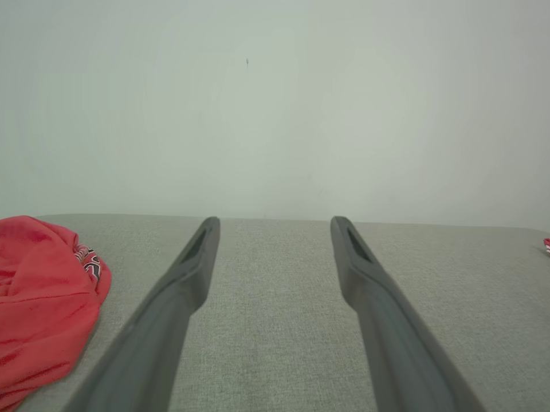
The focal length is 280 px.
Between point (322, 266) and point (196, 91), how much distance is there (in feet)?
1.245

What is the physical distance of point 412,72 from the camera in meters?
0.540

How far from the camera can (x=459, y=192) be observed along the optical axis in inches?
25.92

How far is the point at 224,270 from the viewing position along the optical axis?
0.300 m

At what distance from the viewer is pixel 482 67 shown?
0.557 m

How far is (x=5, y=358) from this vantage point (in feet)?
0.519

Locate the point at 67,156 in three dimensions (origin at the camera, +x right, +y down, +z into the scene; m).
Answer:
(-0.387, -0.092, 0.509)

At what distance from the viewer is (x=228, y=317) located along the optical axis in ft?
0.799

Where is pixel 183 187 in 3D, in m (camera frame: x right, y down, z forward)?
(-0.183, -0.037, 0.562)

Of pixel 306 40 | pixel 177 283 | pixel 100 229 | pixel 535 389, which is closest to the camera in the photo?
pixel 177 283

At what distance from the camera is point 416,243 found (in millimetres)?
421

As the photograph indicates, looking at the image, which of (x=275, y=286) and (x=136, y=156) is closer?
(x=275, y=286)

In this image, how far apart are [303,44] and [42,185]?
1.829 feet

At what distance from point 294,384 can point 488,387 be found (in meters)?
0.149

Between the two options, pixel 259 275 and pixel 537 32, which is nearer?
pixel 259 275

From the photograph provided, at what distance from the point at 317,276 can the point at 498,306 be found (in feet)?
0.635

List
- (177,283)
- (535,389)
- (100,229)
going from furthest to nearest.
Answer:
(100,229)
(535,389)
(177,283)

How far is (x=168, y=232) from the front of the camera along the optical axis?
1.220ft

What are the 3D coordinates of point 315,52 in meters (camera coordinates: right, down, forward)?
(0.074, -0.279, 0.502)

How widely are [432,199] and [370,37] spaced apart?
0.381m

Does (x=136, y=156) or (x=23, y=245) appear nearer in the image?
(x=23, y=245)

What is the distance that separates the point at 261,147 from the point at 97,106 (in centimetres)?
30.4

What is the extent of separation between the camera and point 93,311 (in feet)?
0.715
